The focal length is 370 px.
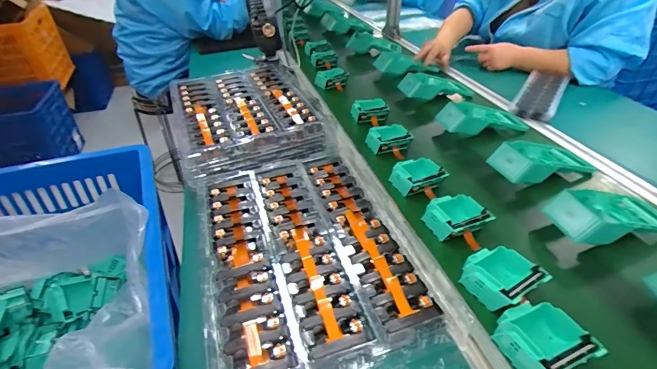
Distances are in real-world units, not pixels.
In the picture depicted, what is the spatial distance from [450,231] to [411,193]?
125 millimetres

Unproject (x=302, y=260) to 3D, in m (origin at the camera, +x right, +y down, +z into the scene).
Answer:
(-0.033, 0.096, 0.464)

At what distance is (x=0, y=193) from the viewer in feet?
2.063

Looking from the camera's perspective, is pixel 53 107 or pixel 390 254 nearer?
pixel 390 254

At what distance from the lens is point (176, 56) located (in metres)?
1.464

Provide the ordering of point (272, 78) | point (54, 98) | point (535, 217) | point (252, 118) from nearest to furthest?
1. point (535, 217)
2. point (252, 118)
3. point (272, 78)
4. point (54, 98)

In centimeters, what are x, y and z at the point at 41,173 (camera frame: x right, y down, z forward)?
(-49.0, -1.9, 62.3)

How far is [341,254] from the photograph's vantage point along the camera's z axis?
1.552 feet

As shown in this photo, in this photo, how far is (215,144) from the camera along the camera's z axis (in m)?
0.628

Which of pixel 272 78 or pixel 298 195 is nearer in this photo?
pixel 298 195

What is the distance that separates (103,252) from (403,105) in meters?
0.785

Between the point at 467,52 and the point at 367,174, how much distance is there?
0.765m

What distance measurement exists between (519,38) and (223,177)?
103.1cm

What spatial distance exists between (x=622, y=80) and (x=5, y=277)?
236.4 cm

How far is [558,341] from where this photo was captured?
16.12 inches

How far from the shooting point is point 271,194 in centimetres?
57.8

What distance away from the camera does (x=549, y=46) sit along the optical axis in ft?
3.585

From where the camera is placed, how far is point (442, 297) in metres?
0.414

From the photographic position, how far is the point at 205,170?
2.041 feet

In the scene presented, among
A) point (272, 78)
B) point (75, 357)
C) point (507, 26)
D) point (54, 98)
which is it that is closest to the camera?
point (75, 357)

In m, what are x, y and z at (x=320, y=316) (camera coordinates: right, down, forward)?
(-0.008, 0.144, 0.399)

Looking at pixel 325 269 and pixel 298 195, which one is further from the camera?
pixel 298 195

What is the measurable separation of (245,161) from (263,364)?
366 millimetres
